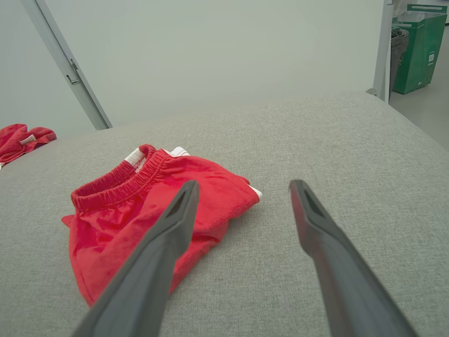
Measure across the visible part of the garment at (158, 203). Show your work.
Real size ~ 14.9 cm
Endpoints: (78, 287), (202, 158)
Size in the image = sqrt((202 - 78)**2 + (287 - 158)**2) = 179 px
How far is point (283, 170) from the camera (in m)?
0.280
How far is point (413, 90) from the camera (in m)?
1.288
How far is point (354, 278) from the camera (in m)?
0.062
